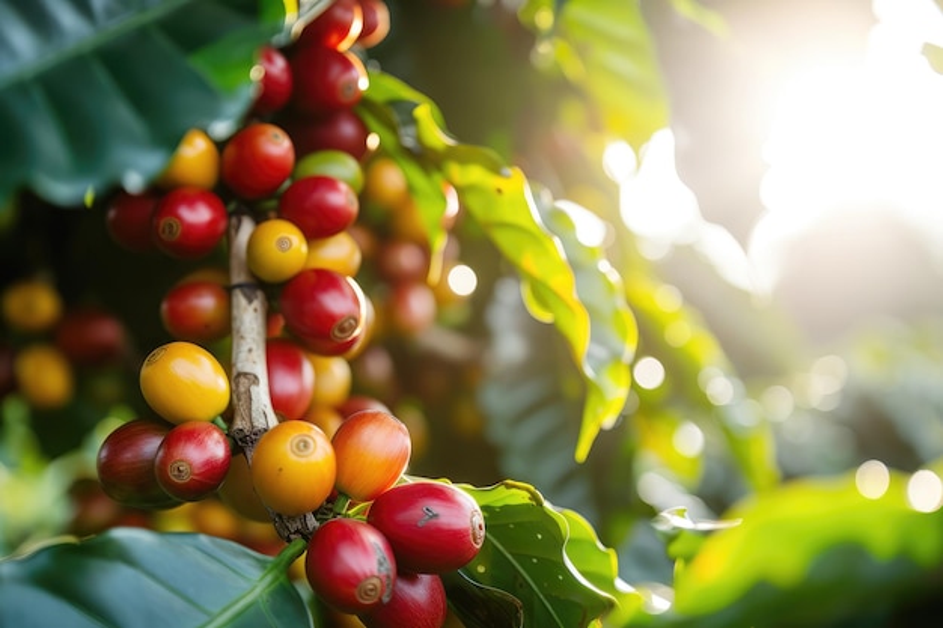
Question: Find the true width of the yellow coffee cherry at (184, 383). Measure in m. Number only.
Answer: 0.013

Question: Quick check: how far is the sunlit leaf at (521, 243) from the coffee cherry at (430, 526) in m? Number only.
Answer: 0.066

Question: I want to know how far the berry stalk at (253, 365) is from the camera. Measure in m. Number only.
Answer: 0.204

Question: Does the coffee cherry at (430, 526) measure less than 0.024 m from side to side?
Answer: Yes

